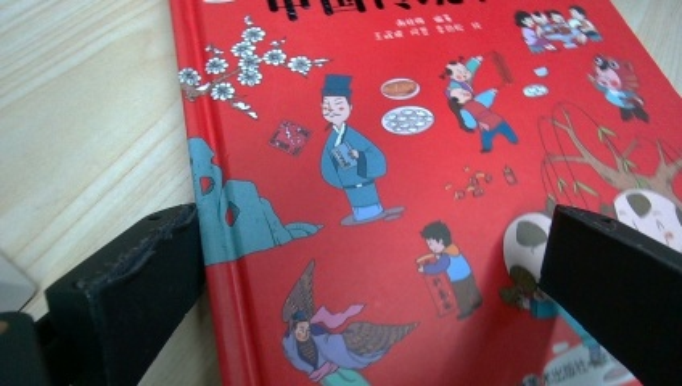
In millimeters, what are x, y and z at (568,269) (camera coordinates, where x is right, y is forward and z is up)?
(49, 75, -17)

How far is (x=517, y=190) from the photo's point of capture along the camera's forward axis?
98 millimetres

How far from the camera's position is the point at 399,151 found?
0.098m

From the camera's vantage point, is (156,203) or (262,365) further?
(156,203)

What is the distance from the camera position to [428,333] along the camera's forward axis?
8.1 cm

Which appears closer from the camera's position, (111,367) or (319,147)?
(111,367)

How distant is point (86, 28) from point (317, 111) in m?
0.093

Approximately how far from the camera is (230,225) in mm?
86

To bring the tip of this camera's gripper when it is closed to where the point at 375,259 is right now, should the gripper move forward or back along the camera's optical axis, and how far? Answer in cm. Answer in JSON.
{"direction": "back", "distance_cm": 2.7}

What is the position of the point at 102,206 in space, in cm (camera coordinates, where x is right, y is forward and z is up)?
(-6.9, 10.0, -0.4)

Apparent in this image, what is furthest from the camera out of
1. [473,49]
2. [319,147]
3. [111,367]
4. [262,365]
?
[473,49]

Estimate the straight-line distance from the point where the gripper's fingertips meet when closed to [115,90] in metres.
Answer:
0.094

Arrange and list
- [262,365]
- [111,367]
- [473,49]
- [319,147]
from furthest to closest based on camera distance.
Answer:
1. [473,49]
2. [319,147]
3. [262,365]
4. [111,367]

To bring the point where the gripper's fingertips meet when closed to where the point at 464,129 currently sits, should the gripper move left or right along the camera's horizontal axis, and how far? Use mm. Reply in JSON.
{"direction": "right", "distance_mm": 27}

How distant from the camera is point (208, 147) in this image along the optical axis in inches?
3.70

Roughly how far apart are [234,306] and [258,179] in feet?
0.105

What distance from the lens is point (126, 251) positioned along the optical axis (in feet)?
0.205

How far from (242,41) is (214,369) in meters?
0.094

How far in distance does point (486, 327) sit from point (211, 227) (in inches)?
2.78

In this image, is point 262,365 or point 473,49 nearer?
point 262,365

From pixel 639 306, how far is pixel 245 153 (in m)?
0.090

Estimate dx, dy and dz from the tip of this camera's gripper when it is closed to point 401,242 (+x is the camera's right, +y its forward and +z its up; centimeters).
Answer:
(0.6, -2.5, -0.5)

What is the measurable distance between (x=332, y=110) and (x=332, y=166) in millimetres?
18

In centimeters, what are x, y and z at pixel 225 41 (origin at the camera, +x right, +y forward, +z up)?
(-3.6, 10.8, 4.7)

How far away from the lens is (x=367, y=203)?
0.300 feet

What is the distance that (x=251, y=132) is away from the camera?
9.6cm

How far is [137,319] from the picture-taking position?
0.061 meters
